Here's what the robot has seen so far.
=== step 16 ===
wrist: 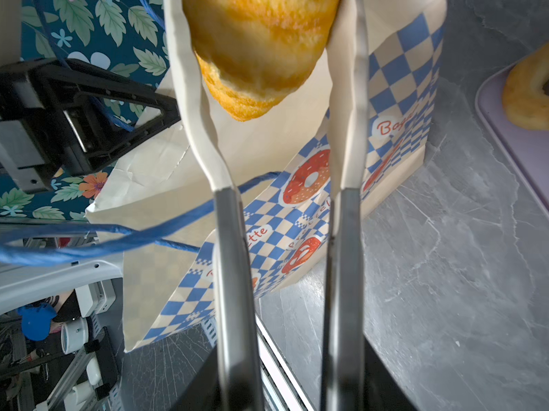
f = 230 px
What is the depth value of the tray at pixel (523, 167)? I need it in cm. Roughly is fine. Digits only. 26
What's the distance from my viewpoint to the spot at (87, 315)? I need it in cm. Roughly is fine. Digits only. 67
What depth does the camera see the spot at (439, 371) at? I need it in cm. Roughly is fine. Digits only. 29
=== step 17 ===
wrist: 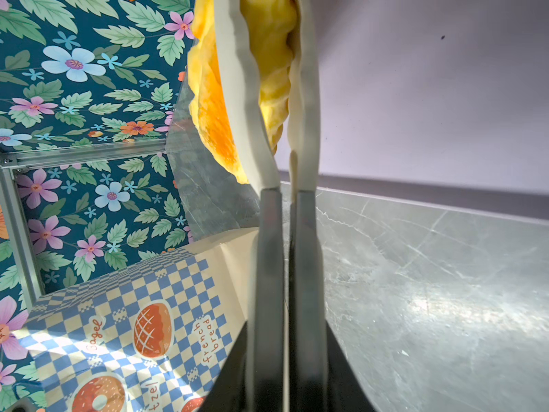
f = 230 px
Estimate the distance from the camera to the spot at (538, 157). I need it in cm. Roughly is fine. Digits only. 11
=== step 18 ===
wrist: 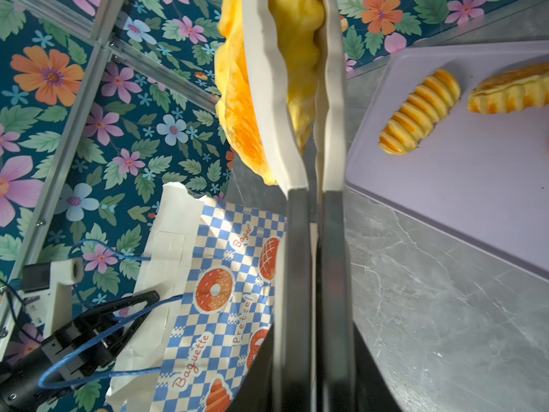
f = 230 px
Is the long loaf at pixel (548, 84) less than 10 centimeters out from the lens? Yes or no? no
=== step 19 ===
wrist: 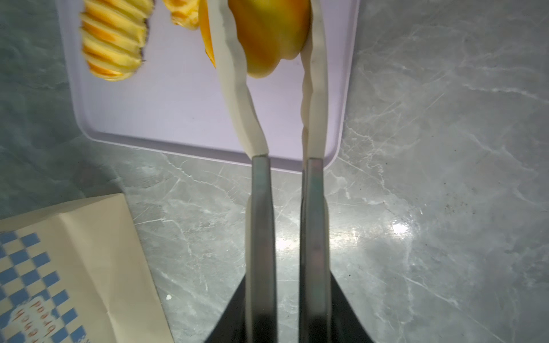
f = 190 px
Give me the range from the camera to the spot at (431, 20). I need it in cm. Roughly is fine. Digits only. 17
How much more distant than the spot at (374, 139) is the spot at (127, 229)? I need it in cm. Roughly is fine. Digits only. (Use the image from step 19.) 11
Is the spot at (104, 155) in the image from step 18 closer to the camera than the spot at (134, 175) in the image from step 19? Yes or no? no
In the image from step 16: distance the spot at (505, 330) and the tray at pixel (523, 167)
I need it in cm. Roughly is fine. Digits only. 19
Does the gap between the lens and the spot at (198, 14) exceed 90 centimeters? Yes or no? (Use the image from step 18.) no
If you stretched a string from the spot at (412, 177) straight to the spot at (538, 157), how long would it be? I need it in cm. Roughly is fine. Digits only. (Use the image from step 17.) 6
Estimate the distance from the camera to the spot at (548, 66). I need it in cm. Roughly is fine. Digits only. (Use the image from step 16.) 23
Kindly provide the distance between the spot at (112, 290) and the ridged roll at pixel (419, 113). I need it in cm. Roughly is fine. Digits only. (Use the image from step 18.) 84
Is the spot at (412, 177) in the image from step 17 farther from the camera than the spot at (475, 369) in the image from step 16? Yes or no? no
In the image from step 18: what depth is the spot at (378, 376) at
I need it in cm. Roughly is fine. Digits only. 6
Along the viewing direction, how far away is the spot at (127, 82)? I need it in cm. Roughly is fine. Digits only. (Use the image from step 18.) 72
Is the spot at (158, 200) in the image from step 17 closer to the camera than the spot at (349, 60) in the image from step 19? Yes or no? no
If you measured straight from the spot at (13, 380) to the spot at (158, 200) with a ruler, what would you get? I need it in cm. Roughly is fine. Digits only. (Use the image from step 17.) 51
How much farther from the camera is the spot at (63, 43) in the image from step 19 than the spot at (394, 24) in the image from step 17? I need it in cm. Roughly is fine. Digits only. 13
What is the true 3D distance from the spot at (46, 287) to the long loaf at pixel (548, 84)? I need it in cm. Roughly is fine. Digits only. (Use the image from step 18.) 63
